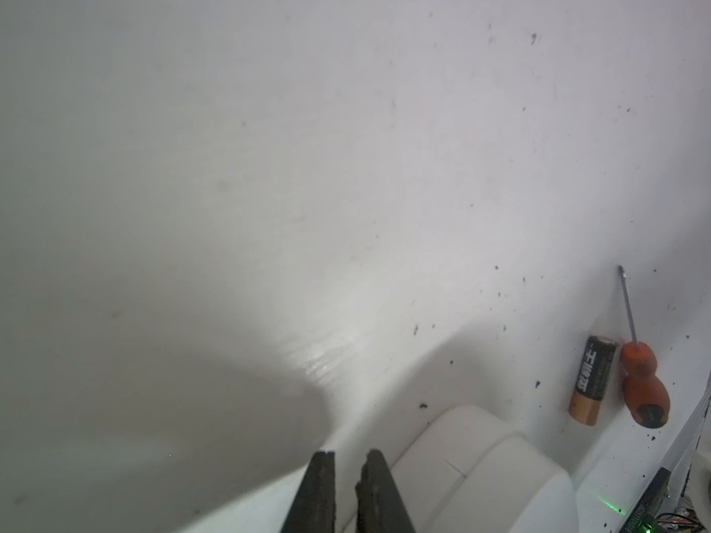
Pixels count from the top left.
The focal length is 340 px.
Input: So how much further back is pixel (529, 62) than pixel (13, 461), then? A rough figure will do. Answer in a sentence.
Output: The depth of pixel (529, 62) exceeds that of pixel (13, 461) by 55mm.
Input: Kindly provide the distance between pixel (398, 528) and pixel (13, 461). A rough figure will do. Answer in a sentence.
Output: A string stretched from pixel (398, 528) to pixel (13, 461) would measure 70mm.
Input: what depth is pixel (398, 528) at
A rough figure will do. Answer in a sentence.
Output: The distance from the camera to pixel (398, 528) is 65mm.
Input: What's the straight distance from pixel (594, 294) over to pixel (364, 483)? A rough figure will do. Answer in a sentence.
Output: The segment joining pixel (594, 294) and pixel (364, 483) has a length of 171mm.
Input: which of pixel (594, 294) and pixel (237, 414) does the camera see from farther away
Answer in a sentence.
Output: As for pixel (594, 294) and pixel (237, 414), the farther away is pixel (594, 294).
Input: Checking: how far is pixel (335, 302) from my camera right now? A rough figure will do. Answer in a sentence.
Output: Pixel (335, 302) sits 90mm from the camera.
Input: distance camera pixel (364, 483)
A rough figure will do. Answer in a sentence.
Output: In this image, the depth of pixel (364, 483) is roughly 84mm.
